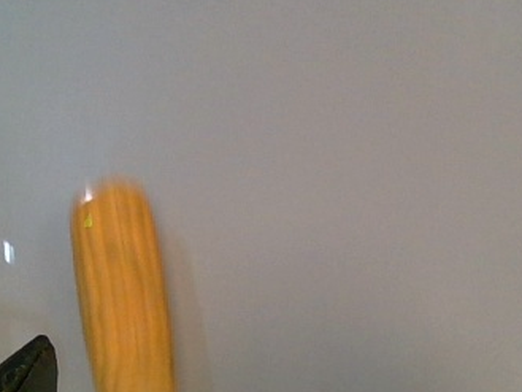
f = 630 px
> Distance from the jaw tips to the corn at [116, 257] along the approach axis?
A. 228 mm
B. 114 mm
A.
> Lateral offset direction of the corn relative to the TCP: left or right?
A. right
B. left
B.
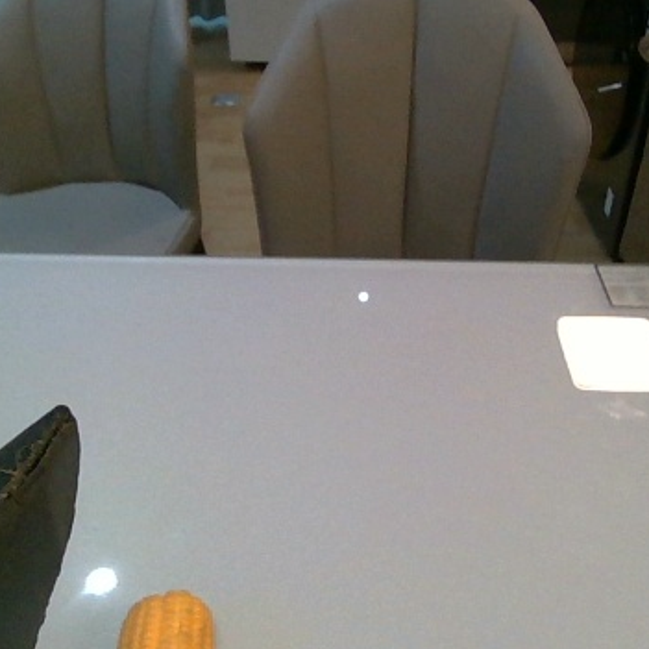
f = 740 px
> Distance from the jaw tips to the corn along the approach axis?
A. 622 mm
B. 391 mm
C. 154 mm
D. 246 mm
C.
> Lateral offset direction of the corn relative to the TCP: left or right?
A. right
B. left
B.
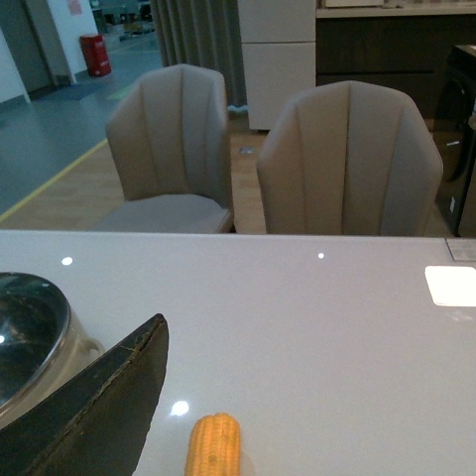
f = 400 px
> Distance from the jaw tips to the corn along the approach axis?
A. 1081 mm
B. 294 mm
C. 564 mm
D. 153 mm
D.
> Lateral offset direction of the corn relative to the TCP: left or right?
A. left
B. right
A.
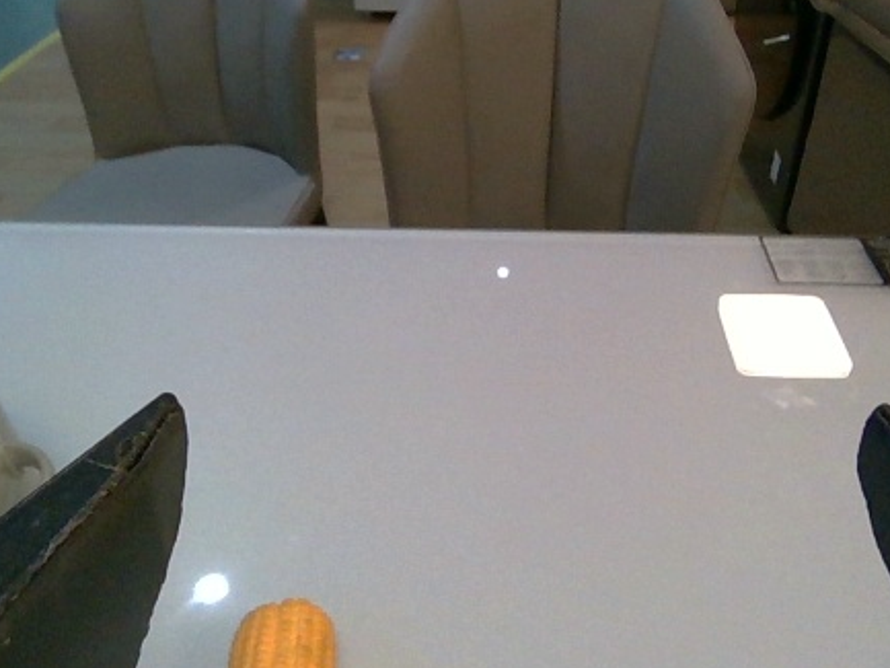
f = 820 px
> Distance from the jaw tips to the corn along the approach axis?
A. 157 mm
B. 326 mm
A.
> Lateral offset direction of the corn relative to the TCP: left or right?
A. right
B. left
B.
